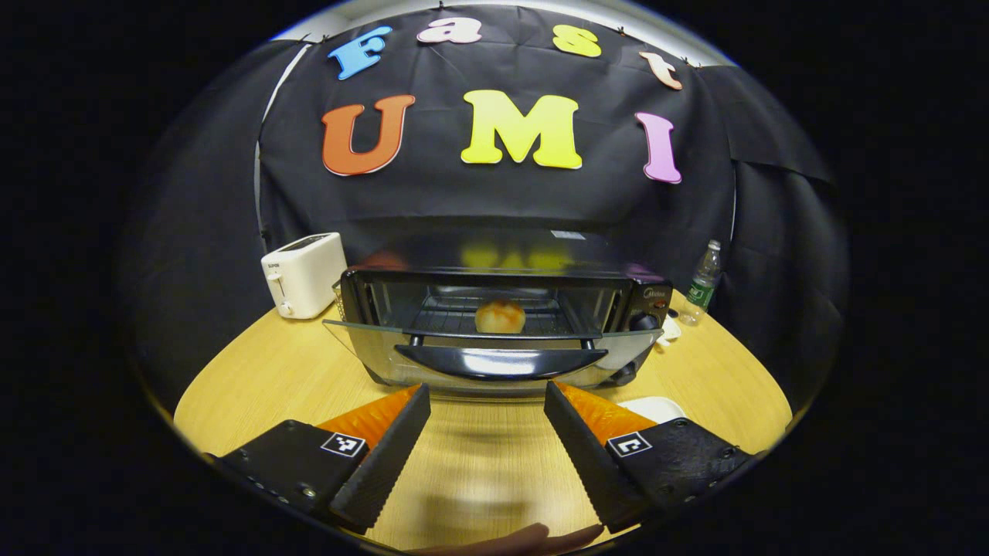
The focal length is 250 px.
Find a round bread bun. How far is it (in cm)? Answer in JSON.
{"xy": [499, 319], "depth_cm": 30.6}
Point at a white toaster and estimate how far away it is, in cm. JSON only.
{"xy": [304, 267], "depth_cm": 37.2}
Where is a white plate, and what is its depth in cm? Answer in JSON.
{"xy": [657, 408], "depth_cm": 23.3}
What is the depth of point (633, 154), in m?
0.57
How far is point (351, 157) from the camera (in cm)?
54.7
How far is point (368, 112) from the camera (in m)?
0.49
